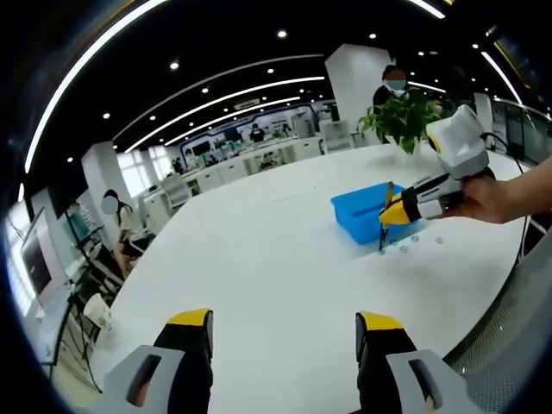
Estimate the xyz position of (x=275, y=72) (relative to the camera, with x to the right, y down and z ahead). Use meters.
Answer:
(-0.274, -3.688, 3.274)

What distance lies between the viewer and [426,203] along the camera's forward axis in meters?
0.169

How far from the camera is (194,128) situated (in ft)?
14.026

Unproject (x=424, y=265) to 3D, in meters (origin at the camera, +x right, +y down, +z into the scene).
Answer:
(0.212, 0.062, 0.217)

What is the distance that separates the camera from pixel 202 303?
27.3 centimetres

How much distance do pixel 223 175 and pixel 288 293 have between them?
8.605ft

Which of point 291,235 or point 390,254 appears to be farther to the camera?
point 291,235

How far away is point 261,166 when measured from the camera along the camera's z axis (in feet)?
14.644

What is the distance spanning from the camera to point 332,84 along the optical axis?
2.896 metres

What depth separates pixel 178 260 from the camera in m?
0.419

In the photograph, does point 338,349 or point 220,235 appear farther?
point 220,235

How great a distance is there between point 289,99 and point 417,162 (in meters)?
5.043

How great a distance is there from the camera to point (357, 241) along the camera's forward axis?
0.306m

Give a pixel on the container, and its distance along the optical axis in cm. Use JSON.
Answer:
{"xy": [366, 211], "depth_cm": 38.7}

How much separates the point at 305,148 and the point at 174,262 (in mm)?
2584

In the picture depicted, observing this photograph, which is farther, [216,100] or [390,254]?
[216,100]

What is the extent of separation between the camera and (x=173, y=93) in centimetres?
243.8

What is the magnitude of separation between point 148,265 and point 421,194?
2.212 feet
